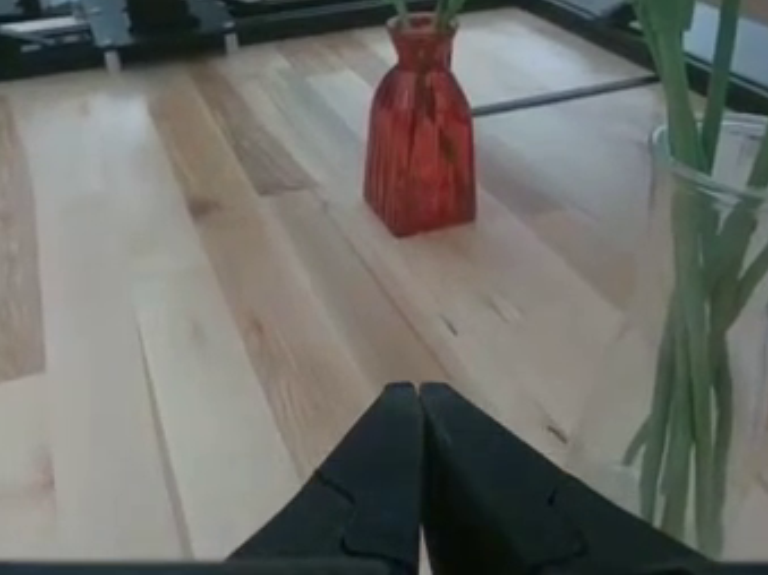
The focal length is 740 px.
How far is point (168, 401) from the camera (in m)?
0.313
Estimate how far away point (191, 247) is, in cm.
41.1
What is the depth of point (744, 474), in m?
0.225
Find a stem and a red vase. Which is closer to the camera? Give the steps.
Stem: at (719, 66), depth ~ 18.0 cm
Red vase: at (422, 132), depth ~ 39.1 cm
Compare the depths: 18.0 < 39.1
Closer to the camera: stem
